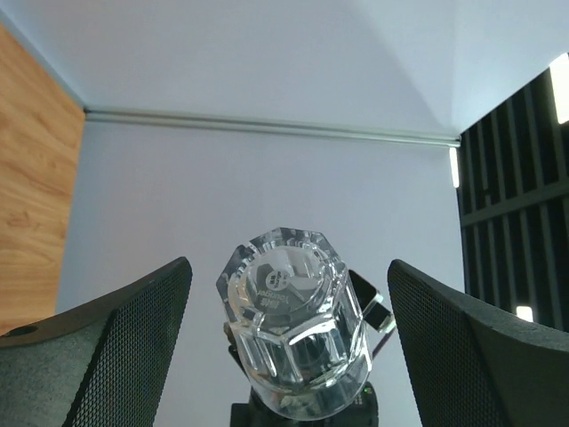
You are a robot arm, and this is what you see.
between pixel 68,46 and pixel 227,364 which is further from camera pixel 227,364
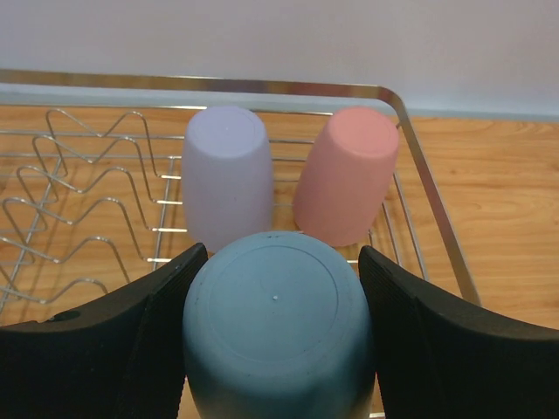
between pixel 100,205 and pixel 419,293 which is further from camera pixel 100,205
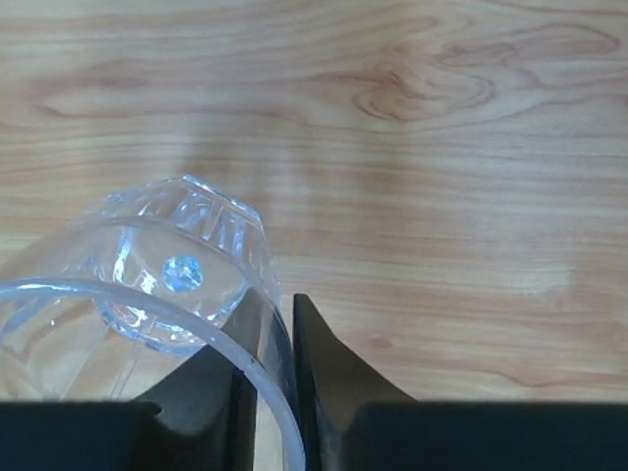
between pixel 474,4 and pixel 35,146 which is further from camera pixel 35,146
